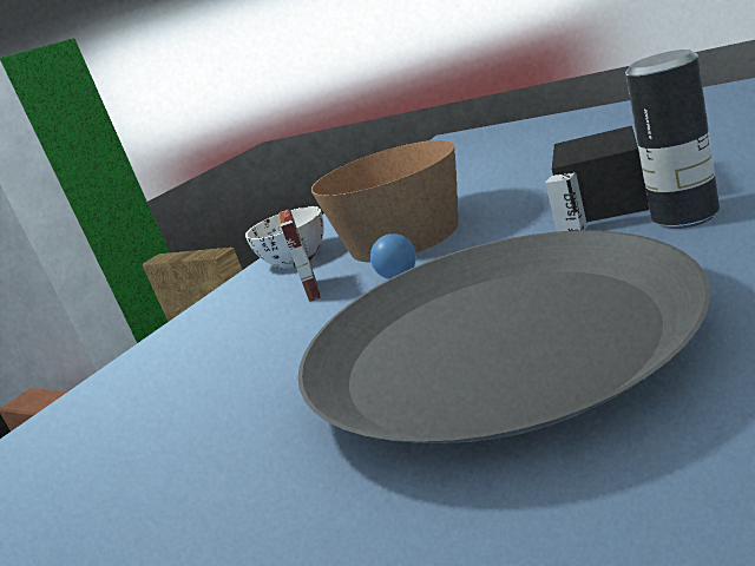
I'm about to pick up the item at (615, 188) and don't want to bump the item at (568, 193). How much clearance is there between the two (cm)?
0.5

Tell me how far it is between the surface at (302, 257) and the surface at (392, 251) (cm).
8.8

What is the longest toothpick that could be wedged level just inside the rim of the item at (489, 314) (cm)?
26.8

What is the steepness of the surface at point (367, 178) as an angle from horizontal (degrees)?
78

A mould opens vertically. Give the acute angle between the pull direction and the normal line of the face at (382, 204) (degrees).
78

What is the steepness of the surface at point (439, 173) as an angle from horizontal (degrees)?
79

